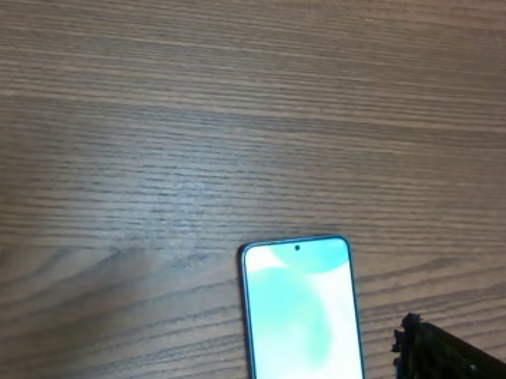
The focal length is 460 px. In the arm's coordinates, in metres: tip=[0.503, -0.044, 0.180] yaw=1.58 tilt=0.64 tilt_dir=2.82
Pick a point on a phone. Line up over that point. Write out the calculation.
Phone: pixel (305, 350)
Going straight down, the gripper lands at: (110, 279)
Error right in the picture ≈ 0.121 m
Error up in the picture ≈ -0.043 m
Picture right, in the arm's axes = (cos(yaw), sin(yaw)) = (cos(1.58), sin(1.58)) = (-0.009, 1.000)
Picture up, in the arm's axes = (-sin(yaw), cos(yaw)) = (-1.000, -0.009)
Move = error right × picture right + error up × picture up = 0.121 × (-0.009, 1.000) + (-0.043) × (-1.000, -0.009) = (0.042, 0.121) m
New position = tip + move = (0.503, -0.044) + (0.042, 0.121) = (0.545, 0.077) m
Length of the move = √(0.042² + 0.121²) = 0.128 m
Already lined up (within 0.02 m)? 0.128 ≥ 0.02, so no
